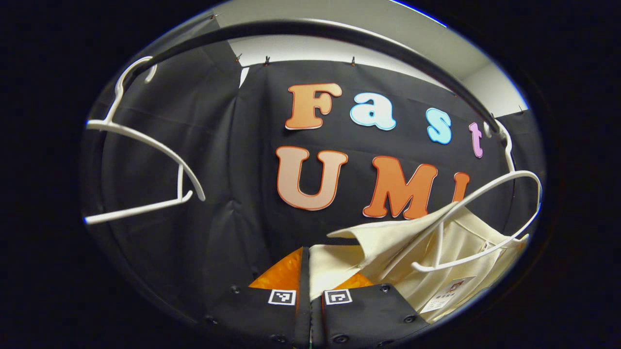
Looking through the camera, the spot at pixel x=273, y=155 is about 73 cm away.
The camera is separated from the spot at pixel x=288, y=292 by 7 cm.
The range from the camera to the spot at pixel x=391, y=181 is 60 cm.
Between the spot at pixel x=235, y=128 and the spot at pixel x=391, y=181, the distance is 83 cm.
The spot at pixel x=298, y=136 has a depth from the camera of 71 cm.
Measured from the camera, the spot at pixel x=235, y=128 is 73 cm away.
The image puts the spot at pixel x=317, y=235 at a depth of 66 cm.
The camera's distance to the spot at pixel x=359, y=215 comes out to 63 cm.
